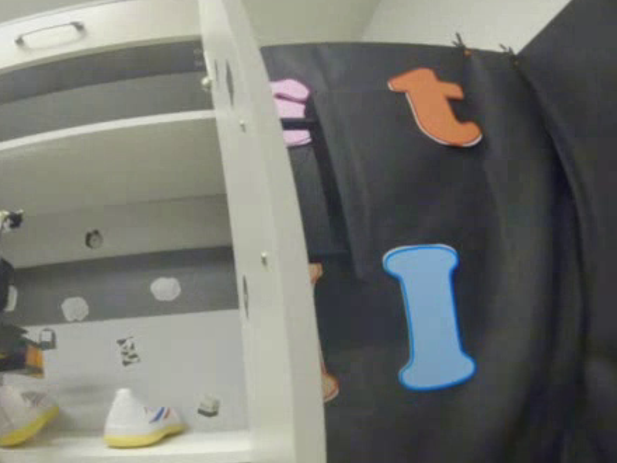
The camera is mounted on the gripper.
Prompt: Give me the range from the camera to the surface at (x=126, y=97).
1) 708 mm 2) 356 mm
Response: 1

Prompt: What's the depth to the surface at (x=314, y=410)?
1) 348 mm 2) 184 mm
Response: 2

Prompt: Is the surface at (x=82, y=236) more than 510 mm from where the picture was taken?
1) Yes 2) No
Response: 1

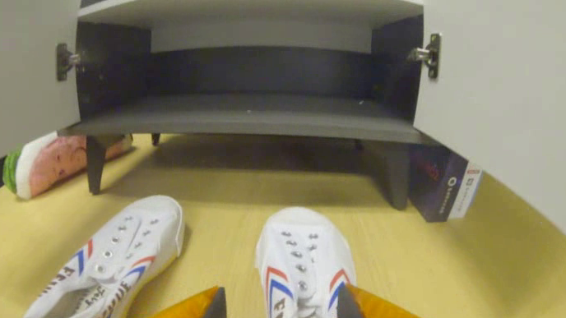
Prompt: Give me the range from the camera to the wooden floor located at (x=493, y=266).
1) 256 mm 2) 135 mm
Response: 1

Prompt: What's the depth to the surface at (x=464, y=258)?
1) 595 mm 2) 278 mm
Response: 2

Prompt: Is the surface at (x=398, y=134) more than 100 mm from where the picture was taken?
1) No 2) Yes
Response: 2

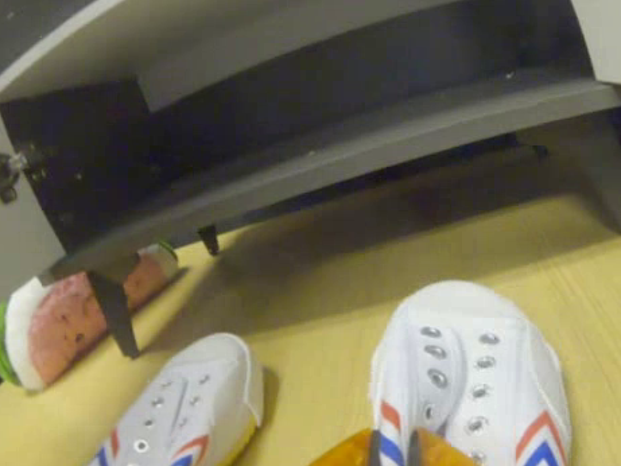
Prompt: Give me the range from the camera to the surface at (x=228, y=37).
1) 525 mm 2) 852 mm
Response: 1

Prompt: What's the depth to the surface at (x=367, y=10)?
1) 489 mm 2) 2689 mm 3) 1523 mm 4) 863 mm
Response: 1

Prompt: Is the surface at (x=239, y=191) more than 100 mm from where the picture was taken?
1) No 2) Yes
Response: 2

